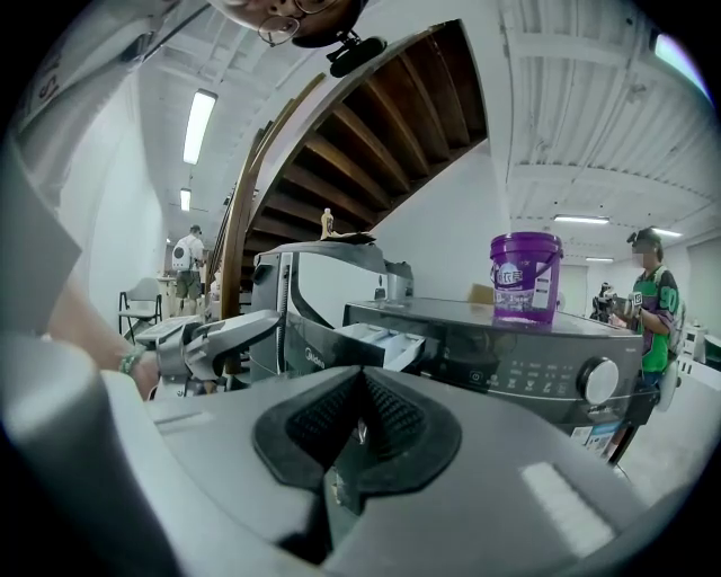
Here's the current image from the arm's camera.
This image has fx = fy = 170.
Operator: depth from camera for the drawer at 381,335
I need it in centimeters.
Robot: 32.2 centimeters
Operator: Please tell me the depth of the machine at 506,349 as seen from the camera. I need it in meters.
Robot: 0.188 meters
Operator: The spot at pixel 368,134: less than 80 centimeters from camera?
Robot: no
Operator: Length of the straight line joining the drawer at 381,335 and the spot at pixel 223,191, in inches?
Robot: 157.9 inches
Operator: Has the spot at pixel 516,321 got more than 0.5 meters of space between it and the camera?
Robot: no
